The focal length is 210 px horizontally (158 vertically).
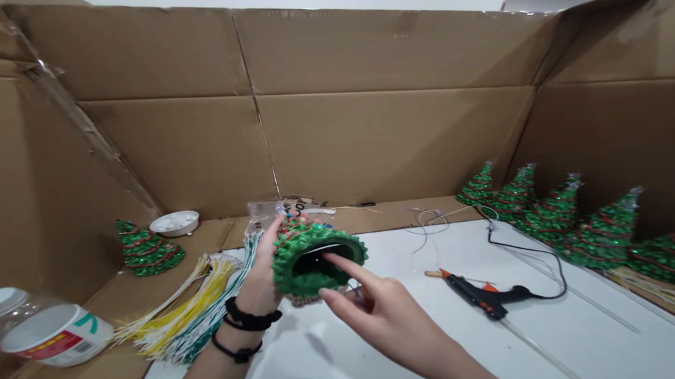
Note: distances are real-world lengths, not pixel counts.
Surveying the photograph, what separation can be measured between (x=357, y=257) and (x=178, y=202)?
0.61m

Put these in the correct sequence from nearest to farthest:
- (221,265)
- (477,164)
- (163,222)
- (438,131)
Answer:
(221,265) < (163,222) < (438,131) < (477,164)

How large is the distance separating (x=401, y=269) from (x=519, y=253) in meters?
0.29

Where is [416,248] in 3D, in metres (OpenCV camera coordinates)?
(0.195, 0.196, 0.528)

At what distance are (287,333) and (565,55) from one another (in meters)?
0.98

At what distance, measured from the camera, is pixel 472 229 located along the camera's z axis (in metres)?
0.60

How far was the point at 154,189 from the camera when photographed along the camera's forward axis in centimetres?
56.2

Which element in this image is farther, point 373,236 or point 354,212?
point 354,212

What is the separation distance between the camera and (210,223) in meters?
0.63

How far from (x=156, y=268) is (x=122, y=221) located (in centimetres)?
15.5

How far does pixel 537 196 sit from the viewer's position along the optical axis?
2.269ft

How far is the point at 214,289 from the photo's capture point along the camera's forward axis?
1.289 feet

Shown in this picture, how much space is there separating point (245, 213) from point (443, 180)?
686 millimetres

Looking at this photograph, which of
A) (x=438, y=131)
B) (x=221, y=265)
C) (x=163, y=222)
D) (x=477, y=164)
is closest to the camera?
(x=221, y=265)

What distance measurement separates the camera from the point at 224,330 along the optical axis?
227 millimetres

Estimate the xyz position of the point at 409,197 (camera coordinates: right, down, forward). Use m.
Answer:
(0.255, 0.037, 0.760)

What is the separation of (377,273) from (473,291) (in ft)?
0.58

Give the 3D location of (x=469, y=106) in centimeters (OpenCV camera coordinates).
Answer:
(37.0, -30.9, 61.4)

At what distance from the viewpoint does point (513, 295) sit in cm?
38.7

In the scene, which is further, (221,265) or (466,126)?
(466,126)

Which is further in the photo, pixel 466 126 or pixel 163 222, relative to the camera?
pixel 466 126

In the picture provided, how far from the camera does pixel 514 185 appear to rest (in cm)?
59.3

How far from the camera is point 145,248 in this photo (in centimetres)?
42.5
